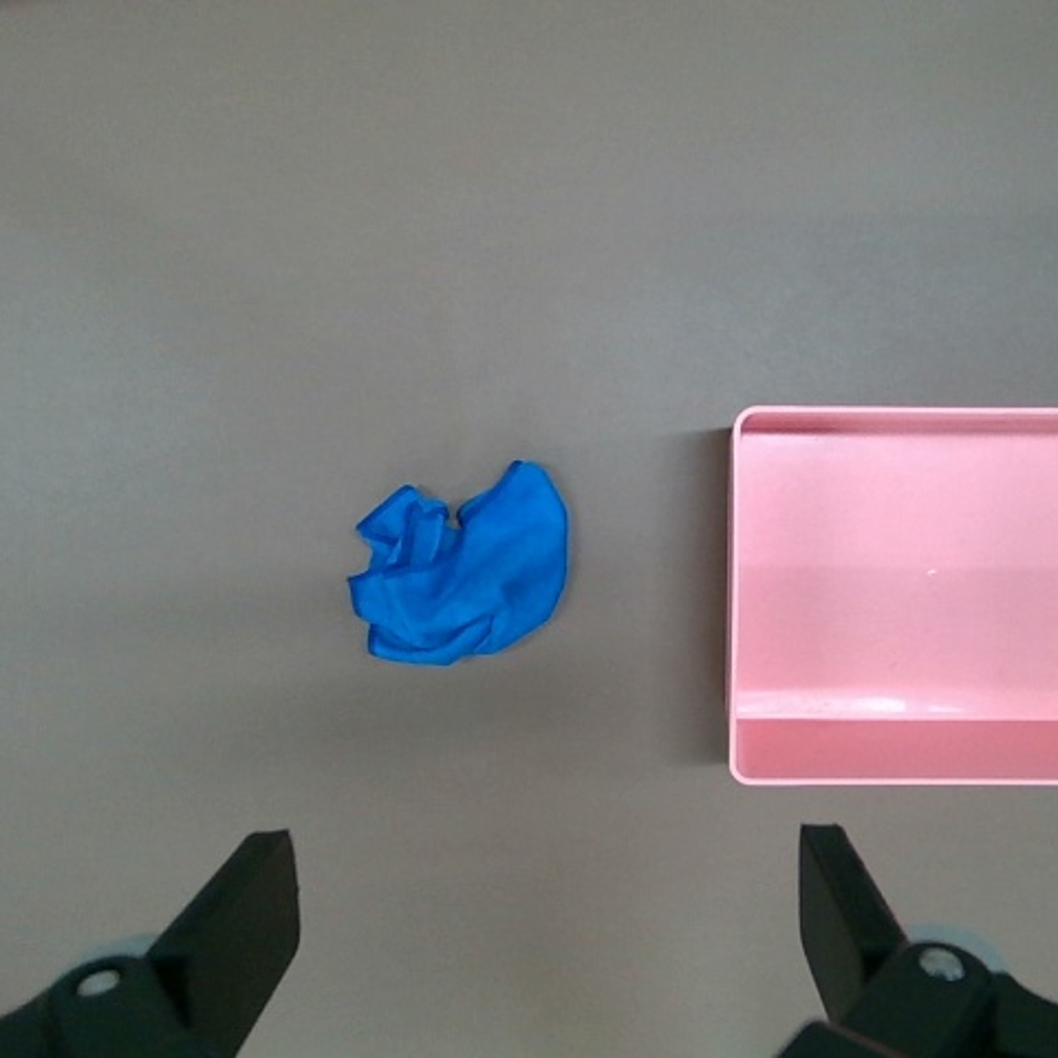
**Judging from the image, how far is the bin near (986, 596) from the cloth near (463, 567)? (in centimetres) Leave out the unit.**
38.3

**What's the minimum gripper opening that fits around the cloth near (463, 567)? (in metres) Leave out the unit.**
0.160

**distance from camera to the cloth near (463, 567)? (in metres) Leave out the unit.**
0.613

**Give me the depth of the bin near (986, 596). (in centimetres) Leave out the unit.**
62.6

